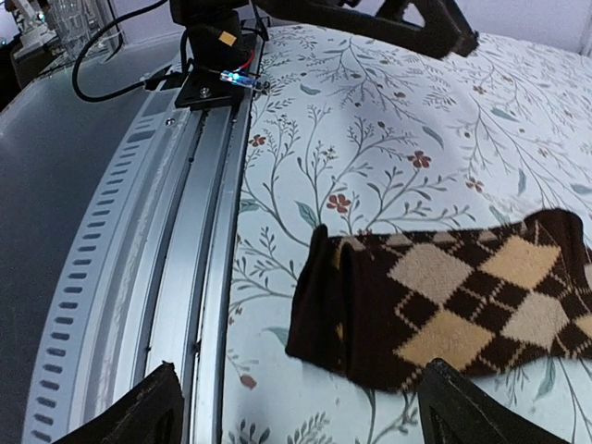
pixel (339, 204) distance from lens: 202 mm
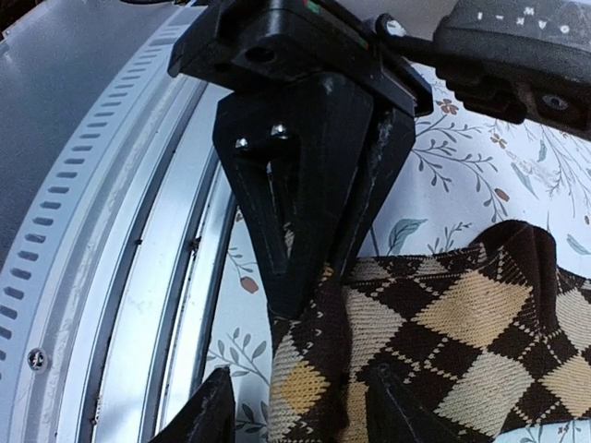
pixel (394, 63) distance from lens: 103 mm
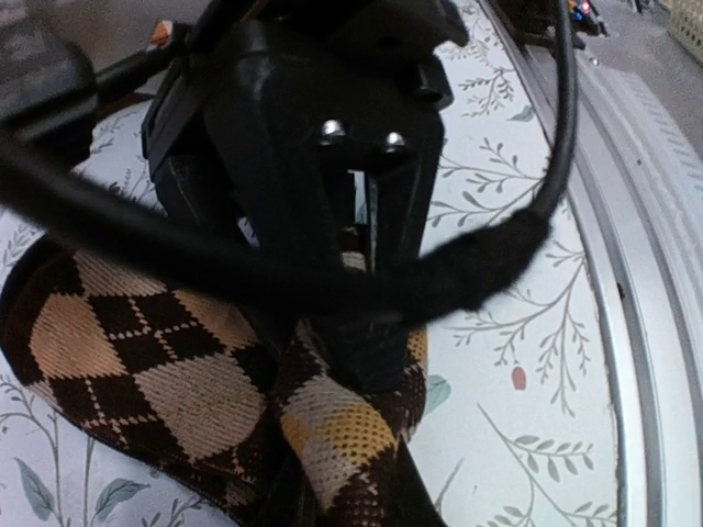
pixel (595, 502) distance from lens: 85 mm
